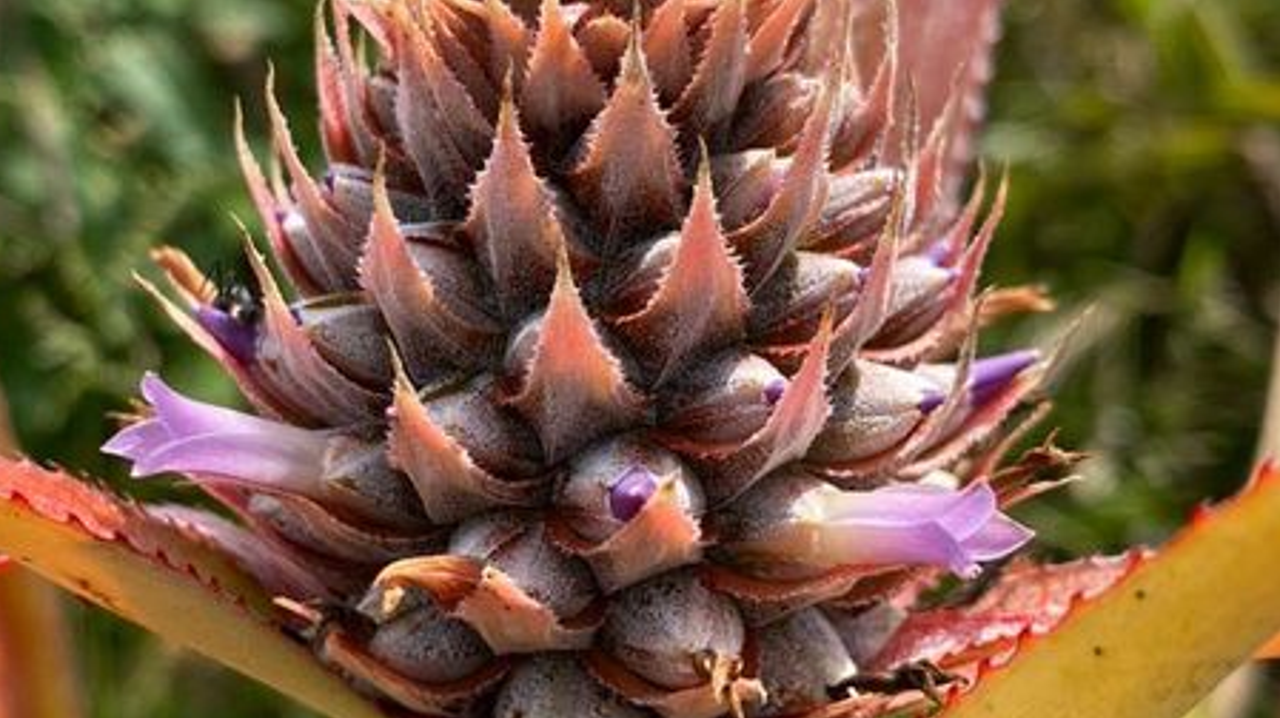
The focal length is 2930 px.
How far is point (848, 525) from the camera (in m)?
0.258
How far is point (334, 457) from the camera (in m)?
0.266
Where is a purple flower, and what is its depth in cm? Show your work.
Location: (873, 525)
Endpoints: (736, 525), (1027, 531)
Size in the image = √((1027 − 736)² + (531 − 525)²) = 291 px
True size ≈ 2.6 cm
Depth = focal length × true size / size in the image = 2930 × 2.6 / 291 = 26.2 cm
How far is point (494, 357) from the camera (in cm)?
26.6
